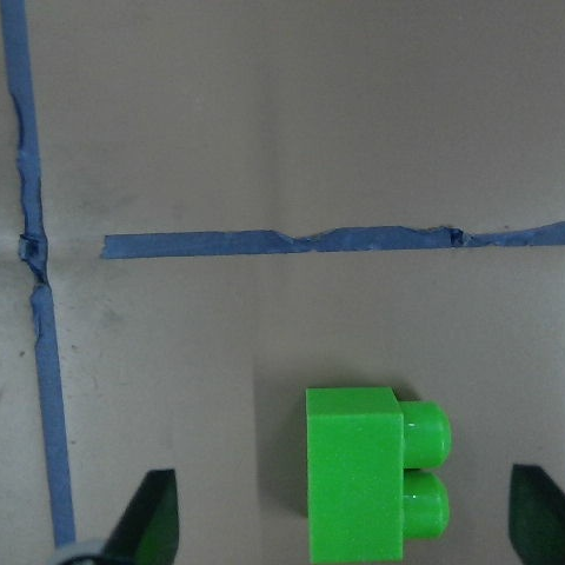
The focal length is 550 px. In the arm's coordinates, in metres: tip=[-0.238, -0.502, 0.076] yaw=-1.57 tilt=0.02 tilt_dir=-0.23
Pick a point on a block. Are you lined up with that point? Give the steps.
Block: at (374, 472)
Where the gripper would land: (330, 420)
Error right in the picture: about 0.017 m
Error up in the picture: about -0.022 m
Picture right, in the arm's axes = (cos(yaw), sin(yaw)) = (cos(-1.57), sin(-1.57)) = (0.001, -1.000)
Picture up, in the arm's axes = (-sin(yaw), cos(yaw)) = (1.000, 0.001)
Move = error right * picture right + error up * picture up = 0.017 * (0.001, -1.000) + (-0.022) * (1.000, 0.001) = (-0.022, -0.017) m
New position = tip + move = (-0.238, -0.502) + (-0.022, -0.017) = (-0.260, -0.519) m
Distance to move = sqrt((-0.022)^2 + (-0.017)^2) = 0.028 m
Lined up (within 0.02 m)? 0.028 >= 0.02, so no
